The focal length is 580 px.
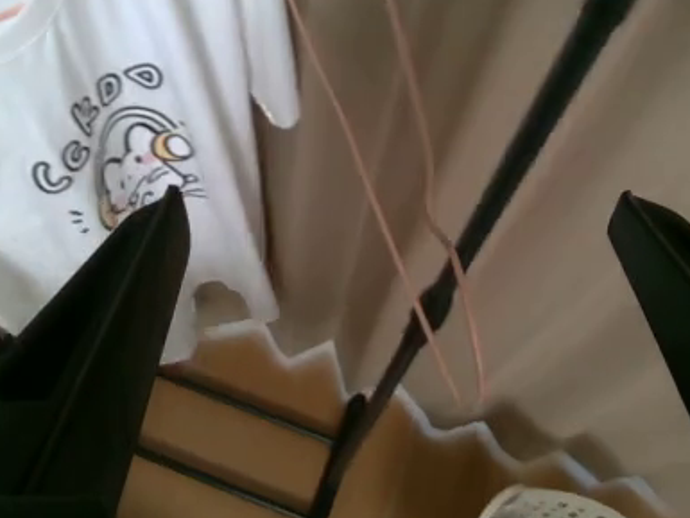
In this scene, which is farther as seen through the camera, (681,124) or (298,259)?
(298,259)

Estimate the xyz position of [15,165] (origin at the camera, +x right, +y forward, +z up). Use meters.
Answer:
(-0.298, 0.528, 0.085)

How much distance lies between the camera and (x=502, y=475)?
1.288 m

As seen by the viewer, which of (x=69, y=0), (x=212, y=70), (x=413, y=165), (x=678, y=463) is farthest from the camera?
(x=678, y=463)

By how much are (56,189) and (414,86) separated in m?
0.388

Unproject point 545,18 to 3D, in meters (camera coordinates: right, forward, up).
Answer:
(0.168, 0.479, 0.202)

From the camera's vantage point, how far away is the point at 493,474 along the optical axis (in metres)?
1.287

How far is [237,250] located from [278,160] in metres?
0.147

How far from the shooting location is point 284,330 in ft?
3.872

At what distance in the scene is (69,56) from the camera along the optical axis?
1.658 feet

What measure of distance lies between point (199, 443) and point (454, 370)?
1.789ft

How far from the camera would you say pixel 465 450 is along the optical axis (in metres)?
1.306

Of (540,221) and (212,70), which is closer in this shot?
(212,70)

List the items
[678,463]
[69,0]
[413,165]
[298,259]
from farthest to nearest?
[678,463]
[298,259]
[413,165]
[69,0]

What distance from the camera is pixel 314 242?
912 mm

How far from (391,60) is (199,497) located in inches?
36.72

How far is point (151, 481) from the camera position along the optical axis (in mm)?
1172

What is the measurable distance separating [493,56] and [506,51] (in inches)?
0.62

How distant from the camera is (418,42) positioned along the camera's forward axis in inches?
23.34

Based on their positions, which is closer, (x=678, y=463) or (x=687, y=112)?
(x=687, y=112)

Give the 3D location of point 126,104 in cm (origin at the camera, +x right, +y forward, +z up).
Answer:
(-21.5, 57.1, 15.2)

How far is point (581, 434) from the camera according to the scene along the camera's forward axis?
3.685 ft

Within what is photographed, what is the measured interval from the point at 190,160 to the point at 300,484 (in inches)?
31.53
